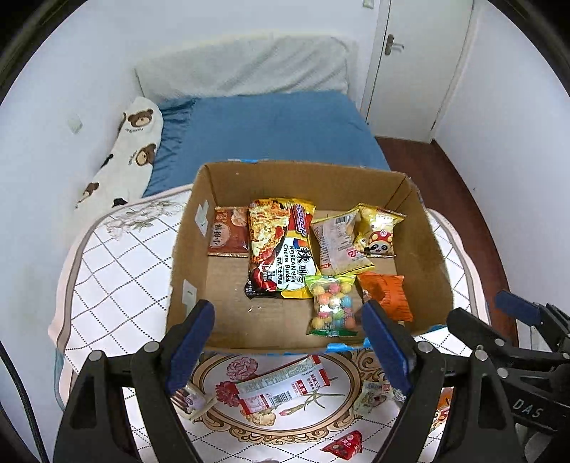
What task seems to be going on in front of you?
Snack packets are being packed into or taken out of a cardboard box.
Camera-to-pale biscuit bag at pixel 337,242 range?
Approximately 31.3 cm.
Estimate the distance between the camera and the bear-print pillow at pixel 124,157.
Somewhere near 86.1 cm.
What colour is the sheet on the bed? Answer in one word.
Blue
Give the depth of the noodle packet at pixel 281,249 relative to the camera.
Somewhere near 31.5 cm.
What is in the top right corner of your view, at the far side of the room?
A white door
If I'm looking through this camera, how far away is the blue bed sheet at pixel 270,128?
105.0 cm or so.
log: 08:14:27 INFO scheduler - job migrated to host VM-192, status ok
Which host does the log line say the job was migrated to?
VM-192
